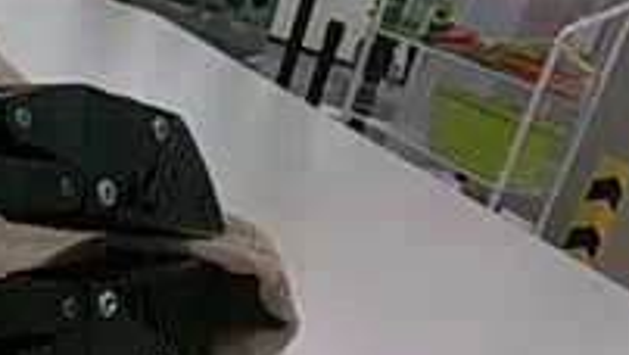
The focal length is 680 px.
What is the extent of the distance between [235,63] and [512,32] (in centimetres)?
196.0

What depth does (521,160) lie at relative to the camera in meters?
1.816

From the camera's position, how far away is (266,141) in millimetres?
554

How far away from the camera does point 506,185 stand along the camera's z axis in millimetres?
1757

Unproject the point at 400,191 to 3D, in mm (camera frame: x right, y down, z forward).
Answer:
(69, 11, 537)

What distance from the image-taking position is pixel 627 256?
2.439 meters

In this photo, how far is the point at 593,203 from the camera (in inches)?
87.48

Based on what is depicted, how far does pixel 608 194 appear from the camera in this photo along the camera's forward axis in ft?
7.253

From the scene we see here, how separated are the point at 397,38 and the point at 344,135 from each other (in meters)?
1.472

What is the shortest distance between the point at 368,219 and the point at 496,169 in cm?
142.6

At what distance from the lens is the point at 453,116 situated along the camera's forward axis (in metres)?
1.894

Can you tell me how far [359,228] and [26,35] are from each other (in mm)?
397

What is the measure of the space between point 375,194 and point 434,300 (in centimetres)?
18.2

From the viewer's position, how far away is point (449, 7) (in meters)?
2.187

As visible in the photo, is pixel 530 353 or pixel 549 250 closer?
pixel 530 353

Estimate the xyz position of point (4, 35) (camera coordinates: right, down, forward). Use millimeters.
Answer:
(-241, -111, 614)

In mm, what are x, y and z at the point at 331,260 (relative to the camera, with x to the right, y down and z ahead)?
(9, 41, 336)

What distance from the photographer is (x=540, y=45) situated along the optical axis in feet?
5.549

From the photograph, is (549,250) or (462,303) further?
(549,250)

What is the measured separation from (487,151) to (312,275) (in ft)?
5.093
